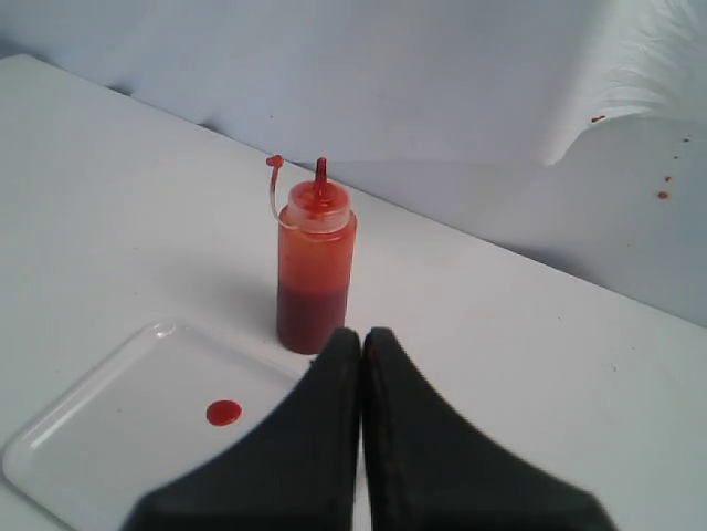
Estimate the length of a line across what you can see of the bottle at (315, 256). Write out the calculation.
True size ≈ 6.6 cm
Endpoints: (279, 256), (353, 257)
Size in the image = √((353 − 279)² + (257 − 256)²) = 74 px
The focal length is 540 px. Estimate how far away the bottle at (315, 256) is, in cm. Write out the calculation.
Distance = focal length × true size ÷ size in the image = 540 × 6.6 ÷ 74 = 48.2 cm
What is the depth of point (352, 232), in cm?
47.6
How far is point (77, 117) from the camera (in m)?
0.88
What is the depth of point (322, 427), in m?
0.08
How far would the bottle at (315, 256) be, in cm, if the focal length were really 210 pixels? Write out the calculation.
Distance = focal length × true size ÷ size in the image = 210 × 6.6 ÷ 74 = 18.7 cm
